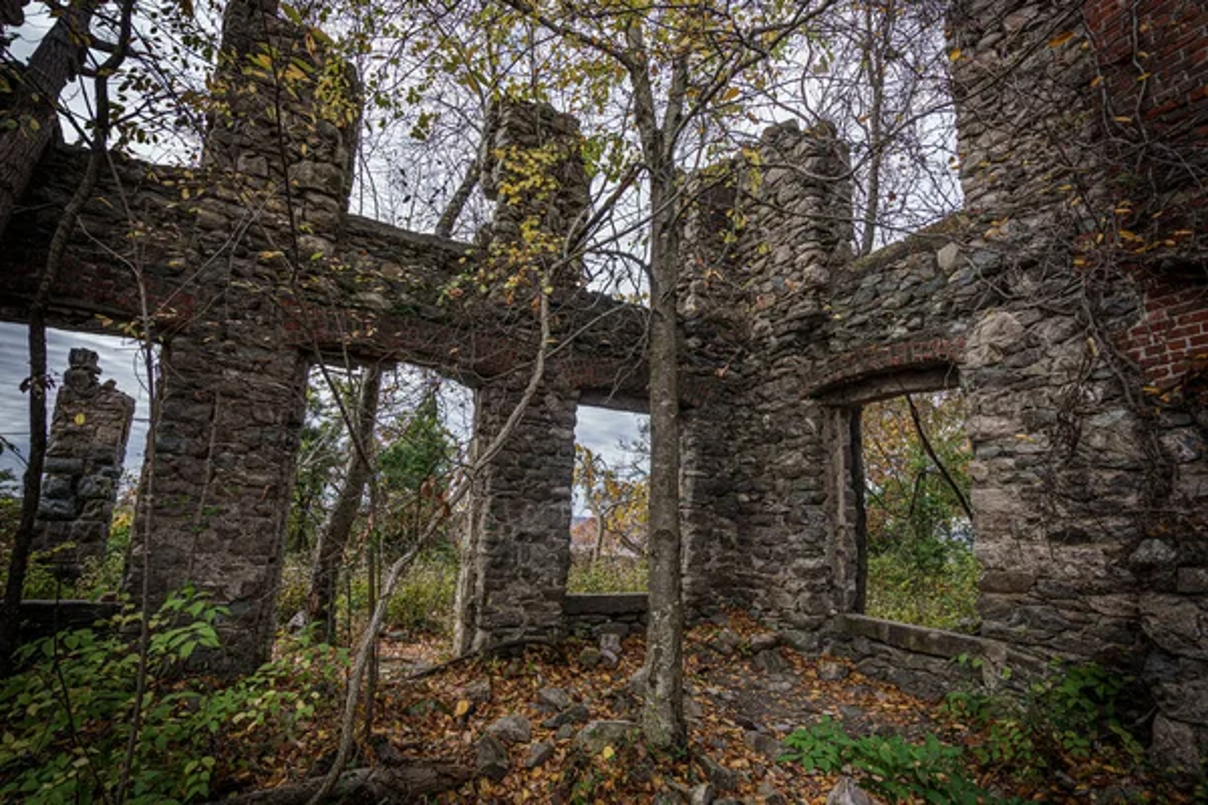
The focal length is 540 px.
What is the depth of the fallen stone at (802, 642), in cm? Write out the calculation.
Edges: (781, 637), (823, 646)
True span ≈ 44.1 cm
Apparent span = sqrt((823 - 781)^2 + (646 - 637)^2) = 43 px
Depth = focal length * true span / apparent span = 540 * 44.1 / 43 = 553.8 cm
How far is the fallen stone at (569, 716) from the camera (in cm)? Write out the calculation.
Edges: (542, 724), (590, 714)
True span ≈ 33.9 cm
Apparent span = sqrt((590 - 542)^2 + (724 - 714)^2) = 49 px
Depth = focal length * true span / apparent span = 540 * 33.9 / 49 = 373.6 cm
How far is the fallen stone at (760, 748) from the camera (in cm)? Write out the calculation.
Edges: (743, 733), (781, 754)
True span ≈ 29.2 cm
Apparent span = sqrt((781 - 743)^2 + (754 - 733)^2) = 43 px
Depth = focal length * true span / apparent span = 540 * 29.2 / 43 = 366.7 cm
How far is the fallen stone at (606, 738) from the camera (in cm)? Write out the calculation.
Edges: (575, 746), (635, 724)
True span ≈ 39.3 cm
Apparent span = sqrt((635 - 575)^2 + (746 - 724)^2) = 64 px
Depth = focal length * true span / apparent span = 540 * 39.3 / 64 = 331.6 cm
